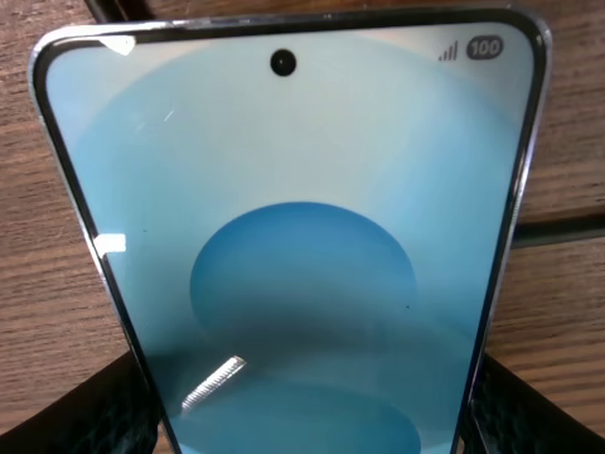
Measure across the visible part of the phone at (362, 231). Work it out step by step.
Physical size: about 7.0 cm
Opposite edges: (86, 238), (512, 228)
Size in the image = sqrt((512 - 86)^2 + (238 - 228)^2) = 426 px
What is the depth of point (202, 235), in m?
0.066
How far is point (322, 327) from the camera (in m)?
0.074
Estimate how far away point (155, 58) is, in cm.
5.5
